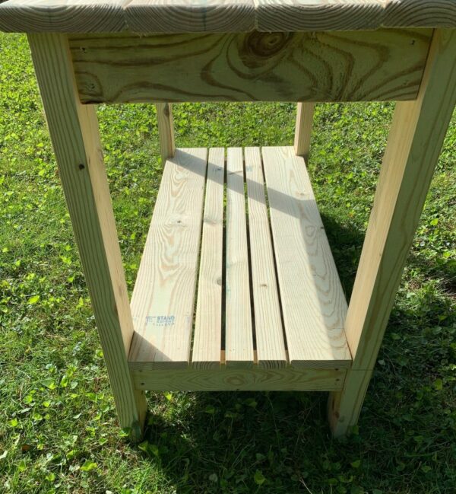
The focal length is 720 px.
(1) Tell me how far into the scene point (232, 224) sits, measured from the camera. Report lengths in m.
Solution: Its depth is about 2.090 meters.
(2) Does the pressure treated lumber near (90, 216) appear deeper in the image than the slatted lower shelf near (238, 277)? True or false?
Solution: false
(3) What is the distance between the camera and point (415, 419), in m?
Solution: 1.723 meters from the camera.
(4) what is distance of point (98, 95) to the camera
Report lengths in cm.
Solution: Its depth is about 123.2 centimeters.
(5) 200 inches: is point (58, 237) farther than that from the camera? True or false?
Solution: false
